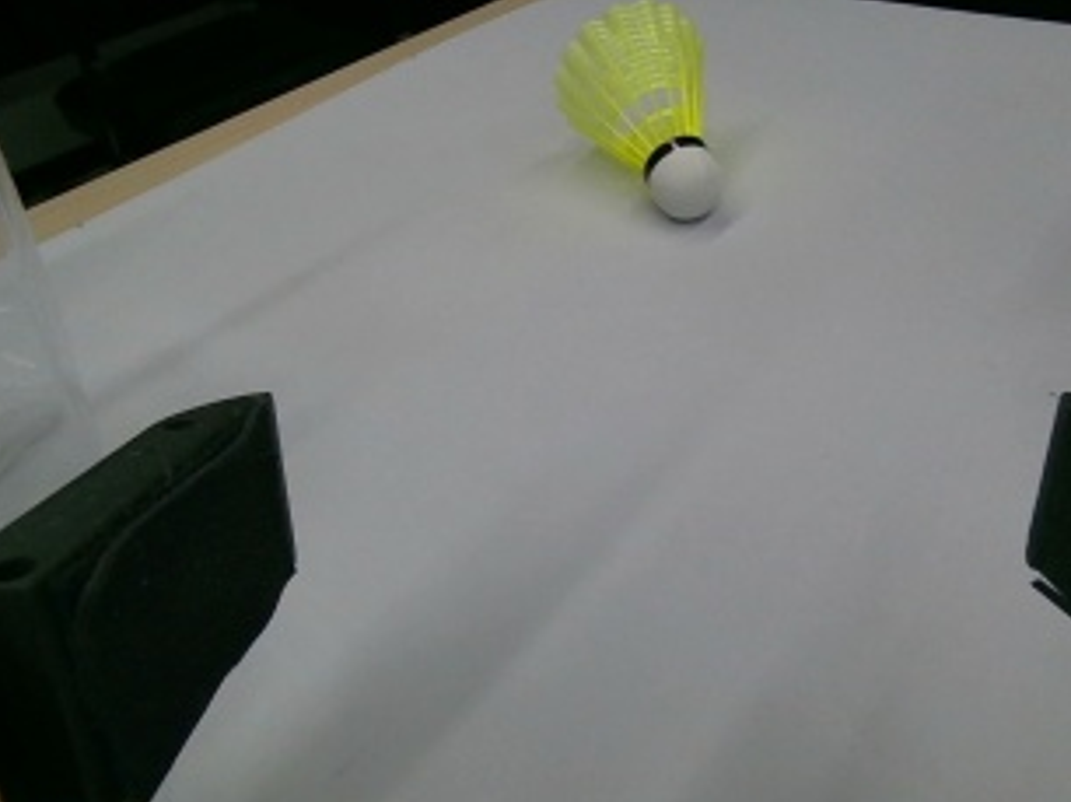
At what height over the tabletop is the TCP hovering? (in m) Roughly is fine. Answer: 0.07
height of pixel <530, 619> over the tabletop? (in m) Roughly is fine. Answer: 0.00
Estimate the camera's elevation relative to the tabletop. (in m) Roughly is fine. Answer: 0.16
